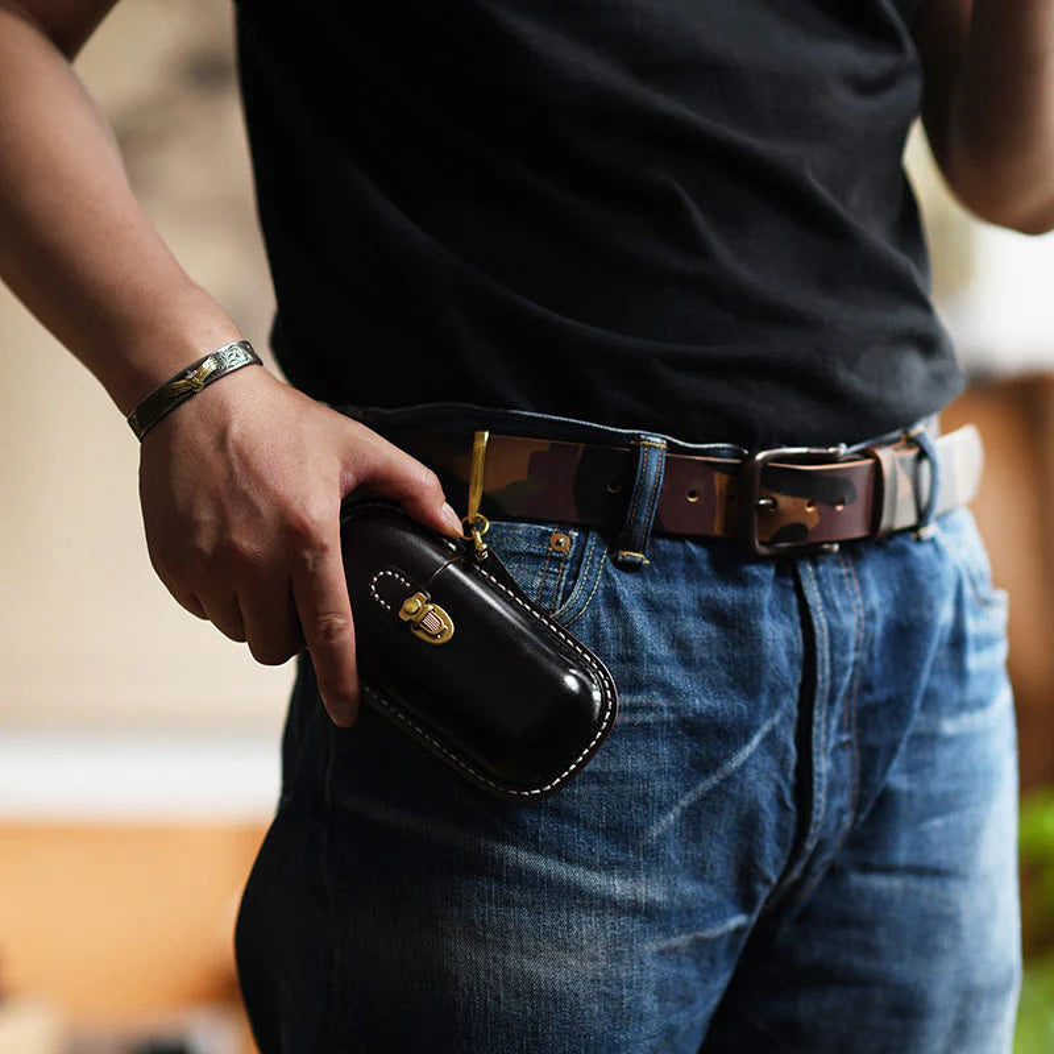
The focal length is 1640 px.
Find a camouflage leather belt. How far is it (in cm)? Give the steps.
Location: (713, 488)
Opposite edges: (391, 435), (971, 493)
Apparent size = √((971 − 391)² + (493 − 435)²) = 583 px
True size ≈ 25.8 cm
Distance = focal length × true size / apparent size = 1640 × 25.8 / 583 = 72.6 cm
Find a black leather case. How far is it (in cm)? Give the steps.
Location: (478, 663)
Opposite edges: (341, 510), (579, 771)
Apparent size = √((579 − 341)² + (771 − 510)²) = 353 px
True size ≈ 14.8 cm
Distance = focal length × true size / apparent size = 1640 × 14.8 / 353 = 68.8 cm
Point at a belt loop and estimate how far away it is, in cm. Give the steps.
Location: (642, 502)
Opposite edges: (627, 569), (655, 436)
Apparent size = √((655 − 627)² + (569 − 436)²) = 136 px
True size ≈ 5.8 cm
Distance = focal length × true size / apparent size = 1640 × 5.8 / 136 = 69.9 cm
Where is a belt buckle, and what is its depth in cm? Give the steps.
Location: (770, 503)
Opposite edges: (755, 555), (796, 447)
Apparent size = √((796 − 755)² + (555 − 447)²) = 116 px
True size ≈ 5.1 cm
Distance = focal length × true size / apparent size = 1640 × 5.1 / 116 = 72.1 cm
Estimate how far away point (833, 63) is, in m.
0.756
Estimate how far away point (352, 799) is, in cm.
69.0
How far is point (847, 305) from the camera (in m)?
0.761
